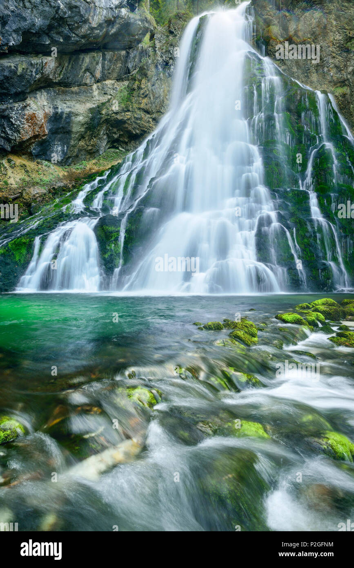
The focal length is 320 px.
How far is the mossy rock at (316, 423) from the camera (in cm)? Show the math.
Endpoints: (301, 419), (331, 427)
Real size ≈ 38.5 cm
Size in pixels = sqrt((331 - 301)^2 + (427 - 419)^2) = 31 px
Depth = focal length * real size / size in pixels = 320 * 38.5 / 31 = 397.4 cm
